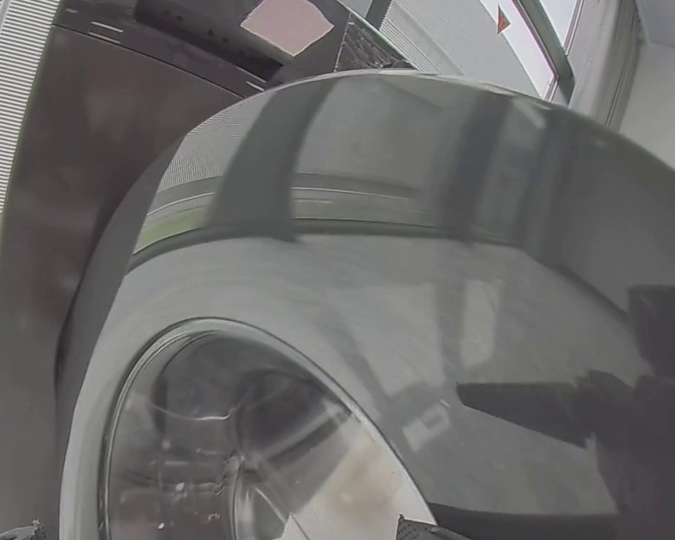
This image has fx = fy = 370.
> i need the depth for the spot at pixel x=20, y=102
26.2 inches
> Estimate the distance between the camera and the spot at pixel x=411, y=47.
48.4 inches
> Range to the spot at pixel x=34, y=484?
10.9 inches
